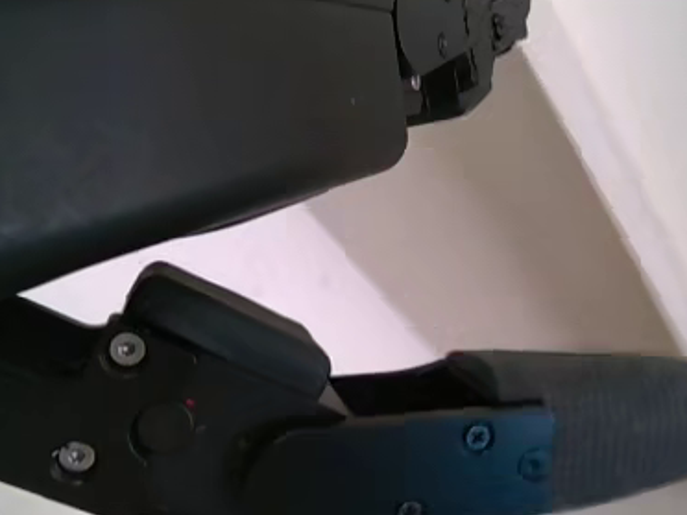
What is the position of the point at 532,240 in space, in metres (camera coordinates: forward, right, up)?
(0.552, 0.143, 0.012)

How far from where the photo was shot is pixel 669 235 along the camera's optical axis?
1.731 ft

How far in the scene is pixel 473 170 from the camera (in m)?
0.514

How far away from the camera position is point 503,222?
1.785 ft

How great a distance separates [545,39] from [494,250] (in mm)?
177

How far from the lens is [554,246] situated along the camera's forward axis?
55.4 cm

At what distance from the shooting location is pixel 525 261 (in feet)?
1.865

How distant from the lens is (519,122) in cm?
48.5

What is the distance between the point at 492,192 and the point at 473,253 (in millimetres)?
60

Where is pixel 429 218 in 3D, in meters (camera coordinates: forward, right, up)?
(0.548, 0.064, 0.028)

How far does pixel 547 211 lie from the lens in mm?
530

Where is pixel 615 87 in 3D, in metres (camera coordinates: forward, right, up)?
(0.463, 0.171, 0.106)

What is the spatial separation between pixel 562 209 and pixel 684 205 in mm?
84

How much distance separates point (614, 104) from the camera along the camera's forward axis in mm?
473

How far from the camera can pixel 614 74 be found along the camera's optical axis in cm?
45.5
